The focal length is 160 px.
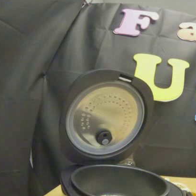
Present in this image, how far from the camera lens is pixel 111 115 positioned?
15.62 inches

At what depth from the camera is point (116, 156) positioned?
1.321 ft

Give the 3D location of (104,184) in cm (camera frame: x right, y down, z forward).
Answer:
(0.1, 25.1, 33.9)

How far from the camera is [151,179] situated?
1.042 ft

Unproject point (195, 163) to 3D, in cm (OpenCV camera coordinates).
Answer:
(57.0, 45.1, 69.3)

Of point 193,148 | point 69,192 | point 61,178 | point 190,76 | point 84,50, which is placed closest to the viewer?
point 69,192

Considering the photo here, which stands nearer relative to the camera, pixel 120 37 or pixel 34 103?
pixel 34 103

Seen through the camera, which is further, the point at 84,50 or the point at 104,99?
the point at 84,50

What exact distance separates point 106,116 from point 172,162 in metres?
0.643

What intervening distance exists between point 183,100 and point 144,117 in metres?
0.528

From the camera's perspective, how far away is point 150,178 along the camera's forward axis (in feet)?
1.054

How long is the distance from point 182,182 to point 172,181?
4.9 centimetres

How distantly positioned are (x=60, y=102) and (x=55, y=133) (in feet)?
0.651

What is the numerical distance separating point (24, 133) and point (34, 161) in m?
0.212

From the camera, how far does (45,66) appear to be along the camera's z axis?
87.6 centimetres

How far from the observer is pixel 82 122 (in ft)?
1.198

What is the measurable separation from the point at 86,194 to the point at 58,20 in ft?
3.662

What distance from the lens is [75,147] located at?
14.00 inches

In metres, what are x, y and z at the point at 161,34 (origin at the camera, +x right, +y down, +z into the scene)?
(0.404, -0.535, 0.932)

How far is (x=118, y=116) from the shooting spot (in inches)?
15.92

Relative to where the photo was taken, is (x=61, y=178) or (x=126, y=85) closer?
(x=61, y=178)

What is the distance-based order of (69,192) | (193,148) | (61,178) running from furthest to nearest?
1. (193,148)
2. (61,178)
3. (69,192)

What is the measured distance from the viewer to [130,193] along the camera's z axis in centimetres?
32.8
